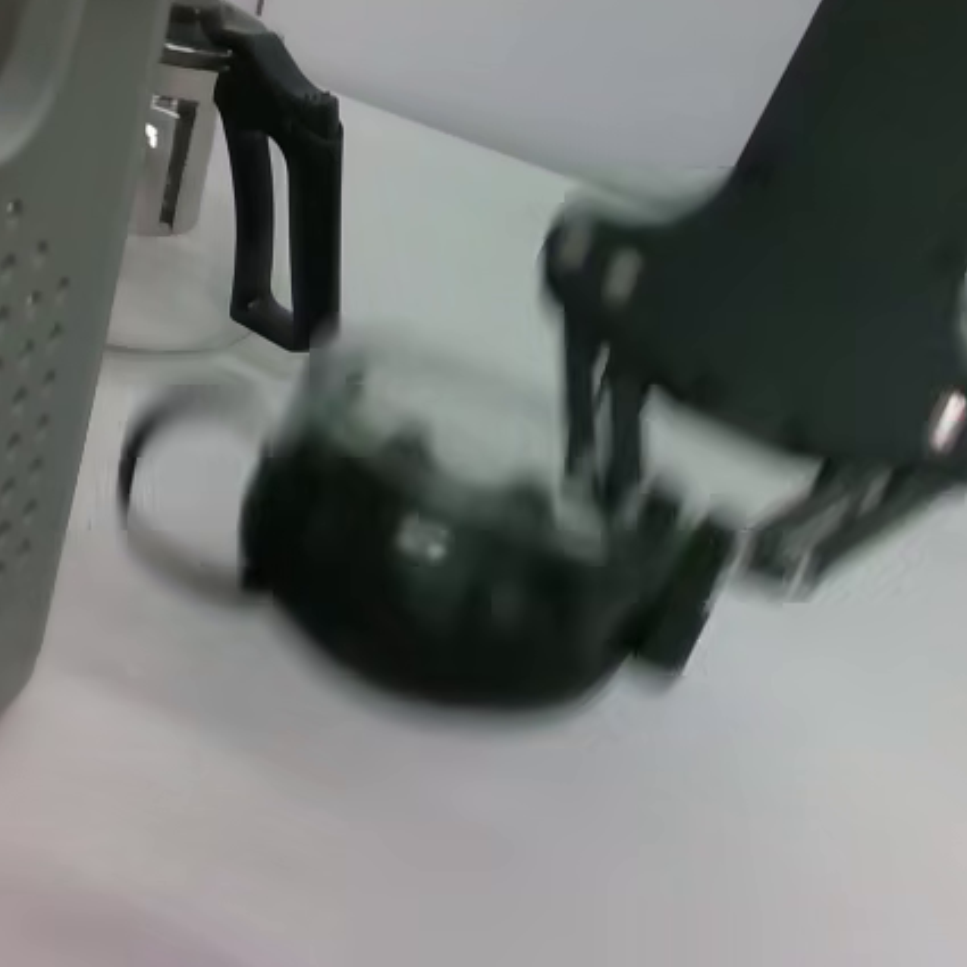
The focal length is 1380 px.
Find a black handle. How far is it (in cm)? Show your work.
Pixel: (267, 96)
Edges: (270, 33), (297, 351)
Span in pixels = sqrt((297 - 270)**2 + (351 - 33)**2) = 319 px
Physical span ~ 10.9 cm
Distance from the camera = focal length * physical span / span in pixels = 1380 * 10.9 / 319 = 47.2 cm
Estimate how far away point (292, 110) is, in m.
0.460
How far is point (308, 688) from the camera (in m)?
0.370
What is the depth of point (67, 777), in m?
0.320
